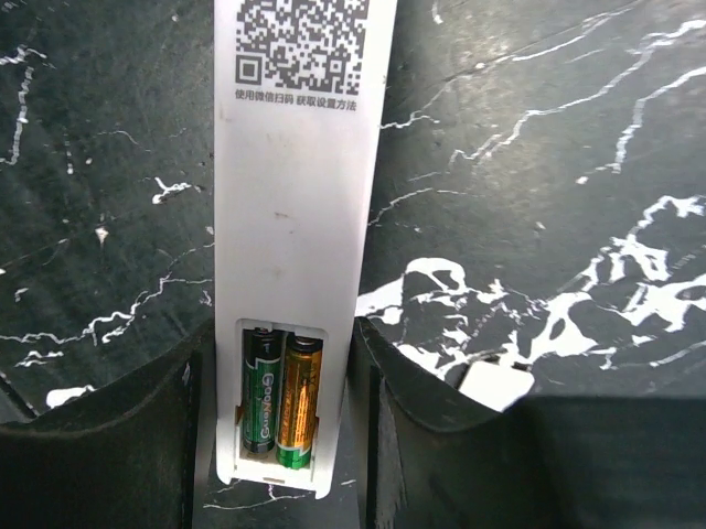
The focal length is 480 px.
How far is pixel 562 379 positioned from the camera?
190 millimetres

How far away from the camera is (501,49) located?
0.14 metres

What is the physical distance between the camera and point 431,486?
0.196 ft

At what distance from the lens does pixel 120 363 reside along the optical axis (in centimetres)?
20.2

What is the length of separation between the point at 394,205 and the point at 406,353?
6.2 cm

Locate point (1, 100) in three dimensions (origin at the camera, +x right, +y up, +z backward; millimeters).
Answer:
(-118, 55, -149)

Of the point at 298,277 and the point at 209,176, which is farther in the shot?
the point at 209,176

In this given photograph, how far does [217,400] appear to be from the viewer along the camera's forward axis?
13.1 centimetres

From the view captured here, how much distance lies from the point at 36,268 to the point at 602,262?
0.21m

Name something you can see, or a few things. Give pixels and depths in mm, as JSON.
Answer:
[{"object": "black marbled table", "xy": [559, 165], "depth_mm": 150}]

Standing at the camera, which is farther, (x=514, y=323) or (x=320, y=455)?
(x=514, y=323)

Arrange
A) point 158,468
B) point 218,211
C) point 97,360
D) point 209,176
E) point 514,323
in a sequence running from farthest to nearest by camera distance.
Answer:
point 97,360 > point 514,323 > point 209,176 > point 218,211 > point 158,468

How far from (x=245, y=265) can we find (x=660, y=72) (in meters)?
0.12

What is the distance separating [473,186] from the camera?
0.508ft

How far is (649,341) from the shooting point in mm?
179

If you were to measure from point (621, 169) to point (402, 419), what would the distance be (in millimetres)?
116

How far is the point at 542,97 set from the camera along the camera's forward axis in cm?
14.1

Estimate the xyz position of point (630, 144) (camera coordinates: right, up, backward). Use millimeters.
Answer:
(80, 35, -146)
